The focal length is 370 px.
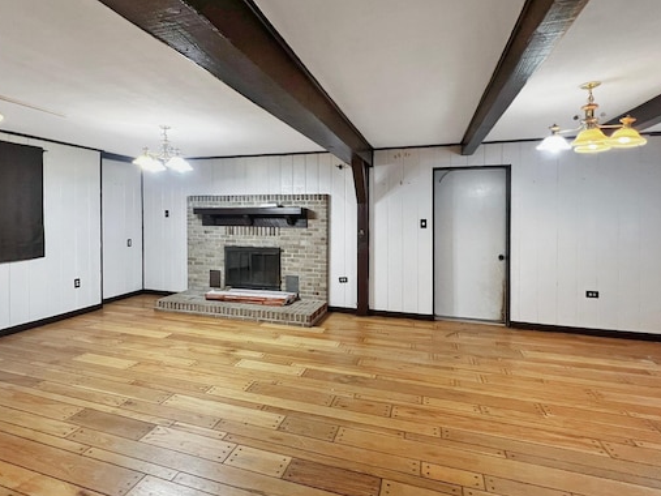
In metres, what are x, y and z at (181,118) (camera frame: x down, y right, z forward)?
(-1.23, -1.41, 3.44)

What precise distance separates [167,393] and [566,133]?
15.9ft

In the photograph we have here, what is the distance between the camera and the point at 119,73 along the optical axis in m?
2.38

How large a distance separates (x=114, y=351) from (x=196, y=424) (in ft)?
6.24

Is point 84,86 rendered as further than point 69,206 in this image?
No

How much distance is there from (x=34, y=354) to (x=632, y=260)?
21.7 feet

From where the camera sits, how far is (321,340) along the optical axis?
4.24 m

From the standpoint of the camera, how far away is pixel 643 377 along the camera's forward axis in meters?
3.36

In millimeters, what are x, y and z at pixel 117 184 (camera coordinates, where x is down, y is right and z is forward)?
(-1056, -3565, 6032)

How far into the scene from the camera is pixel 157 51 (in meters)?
2.05

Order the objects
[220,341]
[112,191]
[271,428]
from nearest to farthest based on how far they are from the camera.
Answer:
[271,428] → [220,341] → [112,191]

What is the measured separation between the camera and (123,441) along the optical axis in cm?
225

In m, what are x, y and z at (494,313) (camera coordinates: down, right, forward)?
(0.89, 2.21, 5.12)

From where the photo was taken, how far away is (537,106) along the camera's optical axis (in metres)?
3.24

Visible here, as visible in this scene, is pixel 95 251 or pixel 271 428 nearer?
pixel 271 428

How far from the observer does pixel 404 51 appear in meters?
2.11

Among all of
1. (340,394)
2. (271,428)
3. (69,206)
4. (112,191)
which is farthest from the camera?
(112,191)

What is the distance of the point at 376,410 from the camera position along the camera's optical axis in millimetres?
2687

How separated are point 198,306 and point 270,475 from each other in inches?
146

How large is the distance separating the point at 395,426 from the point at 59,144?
5312 mm

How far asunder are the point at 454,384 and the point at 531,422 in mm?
659

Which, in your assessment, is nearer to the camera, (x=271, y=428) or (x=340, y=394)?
(x=271, y=428)

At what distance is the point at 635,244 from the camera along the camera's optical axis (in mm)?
4405
